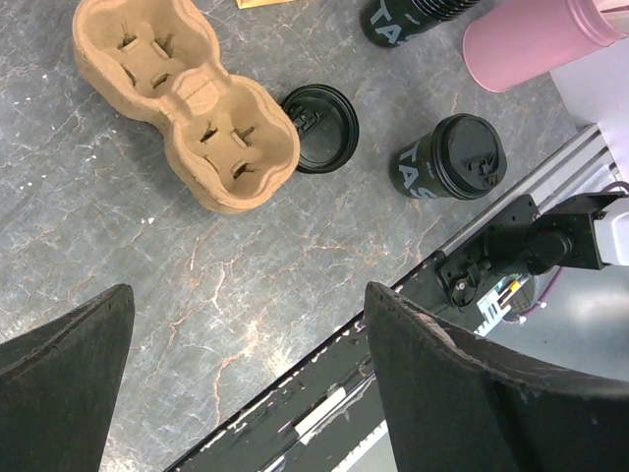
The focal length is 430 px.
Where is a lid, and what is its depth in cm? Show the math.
Position in the image: (319, 110)
Edge pixels: (312, 84), (334, 170)
Size in the image = √((334 − 312)² + (170 − 84)²) = 89 px
Actual size ≈ 9.2 cm
Depth = focal length × actual size ÷ size in the image = 430 × 9.2 ÷ 89 = 44.4 cm
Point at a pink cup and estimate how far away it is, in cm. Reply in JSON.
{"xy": [533, 34], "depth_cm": 49.3}
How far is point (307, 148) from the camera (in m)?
0.45
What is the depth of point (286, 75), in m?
0.48
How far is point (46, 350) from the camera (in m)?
0.09
